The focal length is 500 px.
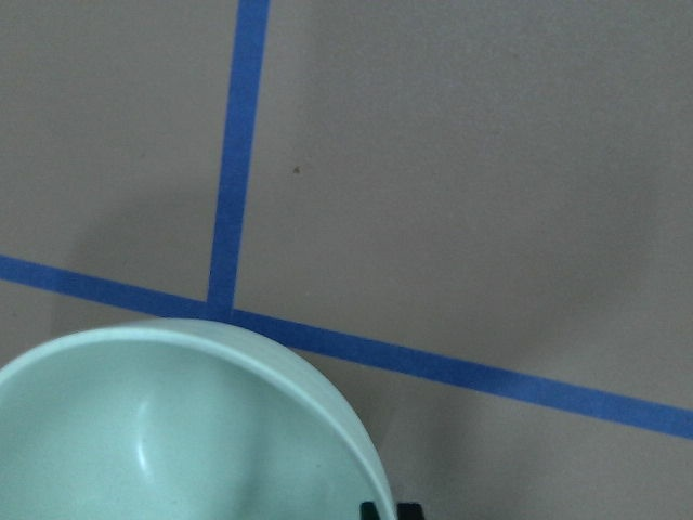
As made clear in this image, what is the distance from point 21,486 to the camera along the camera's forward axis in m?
0.163

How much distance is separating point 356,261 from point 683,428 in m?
0.119

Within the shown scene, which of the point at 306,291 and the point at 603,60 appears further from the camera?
the point at 306,291

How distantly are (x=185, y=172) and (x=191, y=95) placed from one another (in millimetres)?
25

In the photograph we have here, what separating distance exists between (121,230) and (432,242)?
0.109 m

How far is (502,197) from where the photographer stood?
0.154m

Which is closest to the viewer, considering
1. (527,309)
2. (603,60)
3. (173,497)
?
(603,60)

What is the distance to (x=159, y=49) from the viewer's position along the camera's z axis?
0.161m

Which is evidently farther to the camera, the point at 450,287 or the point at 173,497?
the point at 173,497

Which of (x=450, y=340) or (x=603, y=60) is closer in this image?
(x=603, y=60)

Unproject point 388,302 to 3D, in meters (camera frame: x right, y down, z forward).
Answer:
(0.014, 0.015, 0.168)

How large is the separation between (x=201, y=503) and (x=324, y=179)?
12.8cm

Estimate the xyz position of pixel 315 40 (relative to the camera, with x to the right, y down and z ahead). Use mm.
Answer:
(-9, -66, 152)

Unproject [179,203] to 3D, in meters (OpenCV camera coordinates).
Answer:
(-0.058, -0.019, 0.172)

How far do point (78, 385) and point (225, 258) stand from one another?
6.5 cm

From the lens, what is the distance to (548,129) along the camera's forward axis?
0.482ft

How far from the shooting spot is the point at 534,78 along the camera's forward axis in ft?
0.474

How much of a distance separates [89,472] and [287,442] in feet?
0.230

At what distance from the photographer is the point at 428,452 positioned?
0.178m

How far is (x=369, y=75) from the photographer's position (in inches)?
5.98

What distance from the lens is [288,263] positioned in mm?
171

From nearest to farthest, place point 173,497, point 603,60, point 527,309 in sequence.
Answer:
point 603,60
point 527,309
point 173,497

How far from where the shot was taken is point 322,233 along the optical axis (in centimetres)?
16.6
